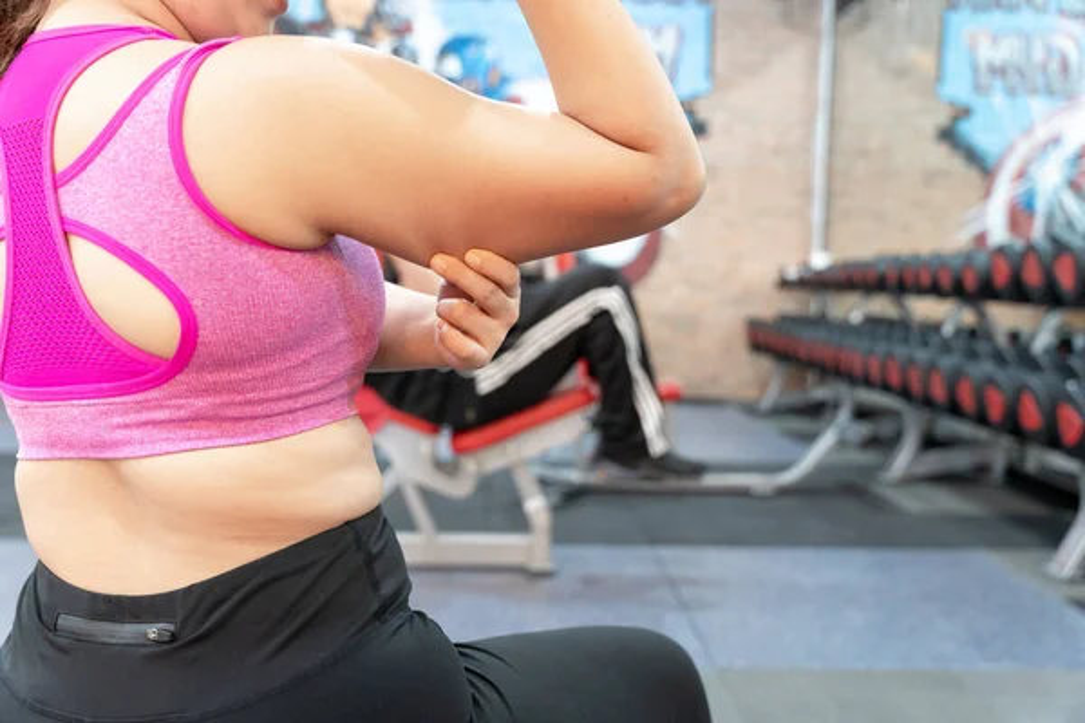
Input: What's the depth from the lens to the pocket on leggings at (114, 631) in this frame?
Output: 42.9 inches
